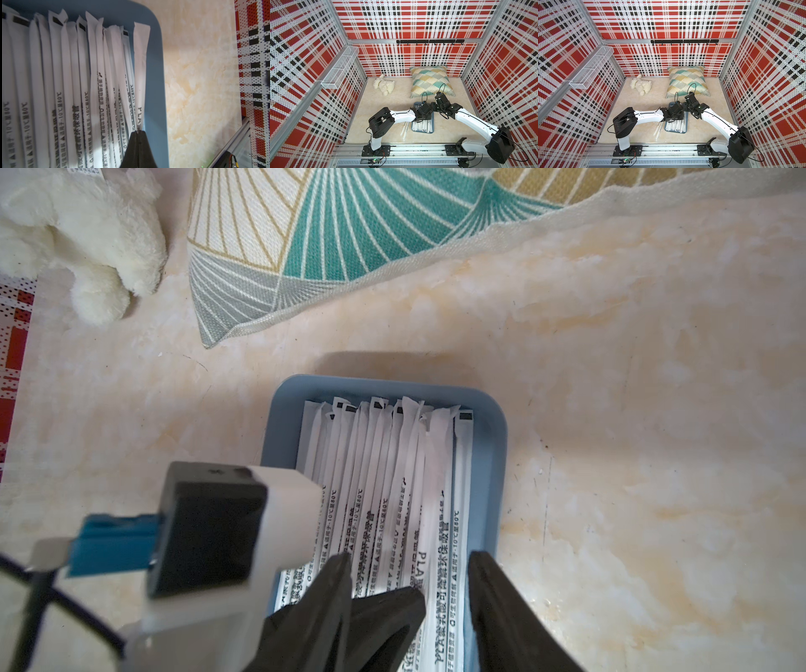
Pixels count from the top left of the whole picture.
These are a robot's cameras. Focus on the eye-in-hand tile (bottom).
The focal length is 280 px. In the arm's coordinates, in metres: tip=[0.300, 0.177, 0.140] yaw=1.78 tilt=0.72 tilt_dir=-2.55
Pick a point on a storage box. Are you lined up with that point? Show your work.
Storage box: pixel (491, 474)
Where the gripper would land, going straight down: (458, 521)
Error right in the picture ~ 0.025 m
Error up in the picture ~ 0.034 m
Picture right, in the arm's axes = (cos(yaw), sin(yaw)) = (cos(1.78), sin(1.78)) = (-0.208, 0.978)
Picture up, in the arm's axes = (-sin(yaw), cos(yaw)) = (-0.978, -0.208)
Move = error right * picture right + error up * picture up = 0.025 * (-0.208, 0.978) + 0.034 * (-0.978, -0.208) = (-0.038, 0.017) m
Target = tip + move = (0.300, 0.177) + (-0.038, 0.017) = (0.262, 0.194) m
Distance to move = sqrt((-0.038)**2 + 0.017**2) = 0.042 m
Lined up (within 0.02 m)? 0.042 >= 0.02, so no
